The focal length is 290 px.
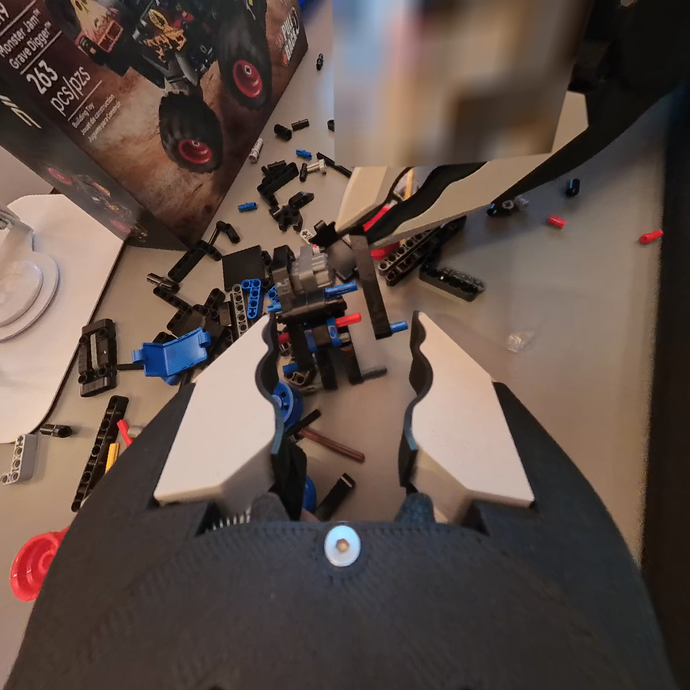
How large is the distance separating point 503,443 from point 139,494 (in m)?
0.083

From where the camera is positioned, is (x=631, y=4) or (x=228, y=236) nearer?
(x=631, y=4)

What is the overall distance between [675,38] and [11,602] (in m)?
0.405

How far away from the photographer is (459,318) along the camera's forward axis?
0.184m

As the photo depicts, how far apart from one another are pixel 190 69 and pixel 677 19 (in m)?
0.248

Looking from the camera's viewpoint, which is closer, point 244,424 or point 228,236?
point 244,424

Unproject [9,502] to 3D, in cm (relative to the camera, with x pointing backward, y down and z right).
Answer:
(-19.3, 10.5, -22.4)

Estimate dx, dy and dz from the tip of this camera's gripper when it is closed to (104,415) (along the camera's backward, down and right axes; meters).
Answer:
(-0.043, 0.063, -0.162)

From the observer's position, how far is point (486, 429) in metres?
0.075

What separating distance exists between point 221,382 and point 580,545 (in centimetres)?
9.3

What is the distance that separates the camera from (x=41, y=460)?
0.656 feet

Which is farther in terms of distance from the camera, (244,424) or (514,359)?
(514,359)

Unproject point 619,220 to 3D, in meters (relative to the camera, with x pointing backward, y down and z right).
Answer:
(-0.186, -0.080, 0.176)

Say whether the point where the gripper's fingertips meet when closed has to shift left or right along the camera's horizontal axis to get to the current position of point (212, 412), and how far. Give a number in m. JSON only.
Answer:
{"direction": "left", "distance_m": 0.037}

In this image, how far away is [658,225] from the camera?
0.181 meters

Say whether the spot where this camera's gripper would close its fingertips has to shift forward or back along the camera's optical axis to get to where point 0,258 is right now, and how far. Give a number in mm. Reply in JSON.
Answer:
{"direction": "forward", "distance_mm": 114}

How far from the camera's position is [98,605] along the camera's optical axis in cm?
4.6

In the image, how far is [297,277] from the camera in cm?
14.6

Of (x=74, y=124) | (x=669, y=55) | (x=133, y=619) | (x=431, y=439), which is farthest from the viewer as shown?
(x=74, y=124)

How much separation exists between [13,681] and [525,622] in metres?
0.071

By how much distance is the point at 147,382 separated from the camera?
0.206m

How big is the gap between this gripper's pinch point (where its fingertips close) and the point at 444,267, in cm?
8.5

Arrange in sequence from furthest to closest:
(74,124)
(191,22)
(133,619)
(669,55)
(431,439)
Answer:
(191,22) → (74,124) → (669,55) → (431,439) → (133,619)

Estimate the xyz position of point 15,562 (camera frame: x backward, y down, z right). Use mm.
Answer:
(-159, 120, -181)

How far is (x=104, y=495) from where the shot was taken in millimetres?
61

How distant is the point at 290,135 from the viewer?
26.1cm

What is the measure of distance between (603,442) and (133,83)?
0.326 meters
